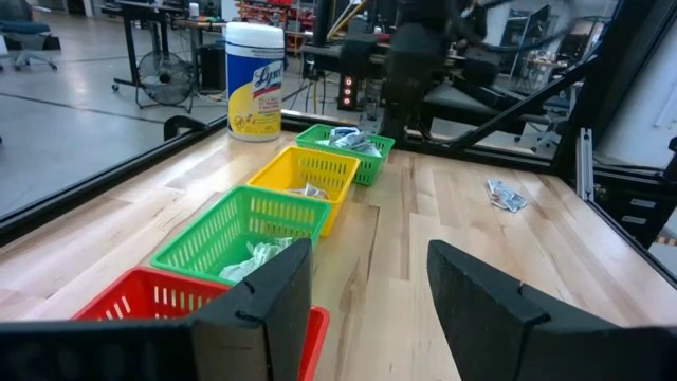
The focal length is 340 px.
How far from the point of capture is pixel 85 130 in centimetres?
243.7

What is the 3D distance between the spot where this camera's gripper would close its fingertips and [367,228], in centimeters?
36.9

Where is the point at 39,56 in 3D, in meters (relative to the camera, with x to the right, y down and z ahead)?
(-3.147, -1.435, 3.535)

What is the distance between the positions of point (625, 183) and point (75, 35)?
19.240 feet

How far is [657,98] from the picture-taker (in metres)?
0.623

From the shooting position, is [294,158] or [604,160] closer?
[294,158]

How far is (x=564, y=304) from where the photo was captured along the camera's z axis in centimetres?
6.7

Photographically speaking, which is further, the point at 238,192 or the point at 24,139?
the point at 24,139

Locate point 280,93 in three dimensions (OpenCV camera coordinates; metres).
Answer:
(-0.129, -0.215, 0.730)

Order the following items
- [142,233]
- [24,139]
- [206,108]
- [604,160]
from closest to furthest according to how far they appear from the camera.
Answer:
[142,233], [604,160], [24,139], [206,108]

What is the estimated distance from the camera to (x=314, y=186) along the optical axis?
543 millimetres

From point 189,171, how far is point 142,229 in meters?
0.171

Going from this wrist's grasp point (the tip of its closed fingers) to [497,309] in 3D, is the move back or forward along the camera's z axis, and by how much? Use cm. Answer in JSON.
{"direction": "back", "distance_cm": 4.1}

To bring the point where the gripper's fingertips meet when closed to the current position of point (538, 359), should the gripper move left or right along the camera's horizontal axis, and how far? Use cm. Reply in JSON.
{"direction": "right", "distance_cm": 2.3}

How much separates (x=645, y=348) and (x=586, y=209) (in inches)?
27.38

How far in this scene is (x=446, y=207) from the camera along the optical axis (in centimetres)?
55.3

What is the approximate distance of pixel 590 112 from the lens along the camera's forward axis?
67.9 centimetres

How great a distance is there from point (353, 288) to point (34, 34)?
4.598 m

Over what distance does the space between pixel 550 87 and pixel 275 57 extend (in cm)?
55.8

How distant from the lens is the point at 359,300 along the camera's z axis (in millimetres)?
355

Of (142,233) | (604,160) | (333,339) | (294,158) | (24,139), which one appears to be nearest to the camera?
(333,339)

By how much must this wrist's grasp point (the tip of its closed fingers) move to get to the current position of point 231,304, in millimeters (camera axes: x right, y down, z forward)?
(-31, 2, -45)

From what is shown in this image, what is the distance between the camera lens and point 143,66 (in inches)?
124.14

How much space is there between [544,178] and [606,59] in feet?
0.800

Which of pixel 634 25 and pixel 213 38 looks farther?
pixel 213 38

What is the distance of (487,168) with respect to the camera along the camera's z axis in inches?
28.80

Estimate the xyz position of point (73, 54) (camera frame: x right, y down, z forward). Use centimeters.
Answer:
(-325.4, -169.7, 411.2)
